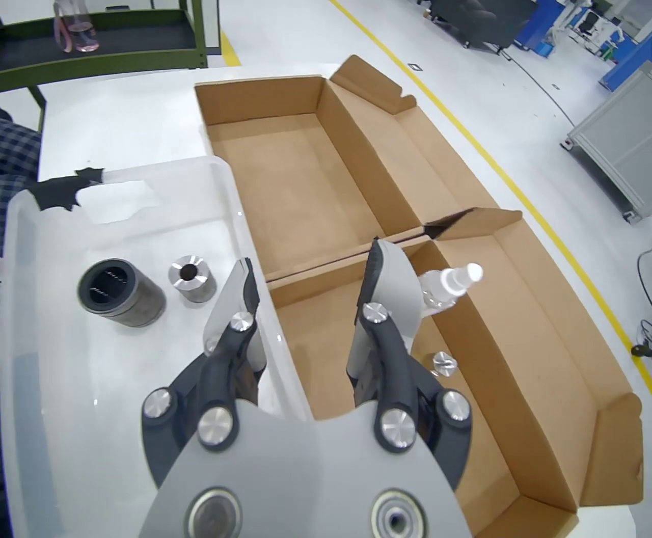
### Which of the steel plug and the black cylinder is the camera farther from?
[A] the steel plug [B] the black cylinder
A

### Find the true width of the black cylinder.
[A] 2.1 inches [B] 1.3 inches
A

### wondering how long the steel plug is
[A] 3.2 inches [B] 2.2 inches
B

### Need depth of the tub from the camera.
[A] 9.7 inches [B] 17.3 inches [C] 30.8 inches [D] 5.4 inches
A

